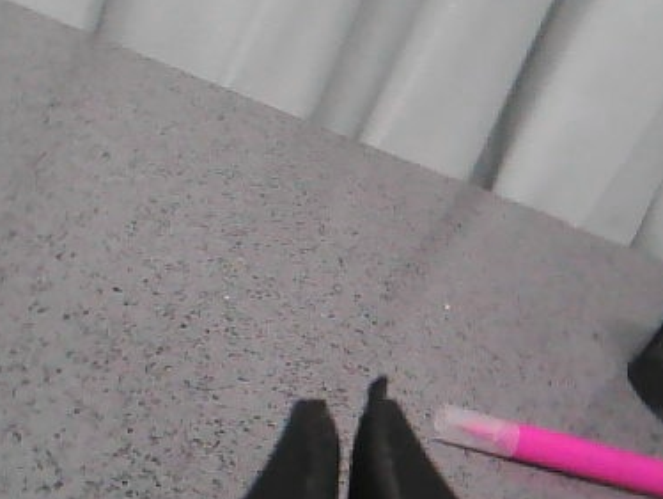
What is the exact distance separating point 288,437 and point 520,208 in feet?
1.89

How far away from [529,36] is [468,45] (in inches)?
2.05

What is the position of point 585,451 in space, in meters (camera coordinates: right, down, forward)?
(0.112, 0.089, 0.387)

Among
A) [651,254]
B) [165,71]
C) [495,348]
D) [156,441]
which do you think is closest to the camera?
[156,441]

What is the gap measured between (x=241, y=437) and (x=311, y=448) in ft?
0.75

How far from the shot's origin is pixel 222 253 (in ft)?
1.37

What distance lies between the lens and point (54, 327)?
0.32 m

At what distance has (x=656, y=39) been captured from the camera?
602mm

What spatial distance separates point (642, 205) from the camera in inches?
26.94

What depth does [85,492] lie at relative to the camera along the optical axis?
0.27 meters

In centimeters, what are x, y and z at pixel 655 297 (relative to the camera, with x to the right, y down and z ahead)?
(22.9, 3.4, 61.8)

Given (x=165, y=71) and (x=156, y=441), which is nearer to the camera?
(x=156, y=441)

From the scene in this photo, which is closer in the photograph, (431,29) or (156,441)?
(156,441)

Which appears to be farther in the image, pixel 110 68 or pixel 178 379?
pixel 110 68

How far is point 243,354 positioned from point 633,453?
18.6 cm

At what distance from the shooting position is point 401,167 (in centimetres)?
61.5

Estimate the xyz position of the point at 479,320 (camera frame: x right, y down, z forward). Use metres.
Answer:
(0.081, 0.039, 0.476)

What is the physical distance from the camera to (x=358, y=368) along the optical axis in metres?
0.39

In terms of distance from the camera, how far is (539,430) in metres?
0.39

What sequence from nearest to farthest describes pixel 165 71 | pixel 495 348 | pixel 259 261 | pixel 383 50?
pixel 259 261 → pixel 495 348 → pixel 165 71 → pixel 383 50

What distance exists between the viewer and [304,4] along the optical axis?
0.56m

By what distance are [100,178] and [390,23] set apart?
26.6 cm

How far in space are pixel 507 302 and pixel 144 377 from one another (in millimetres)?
254
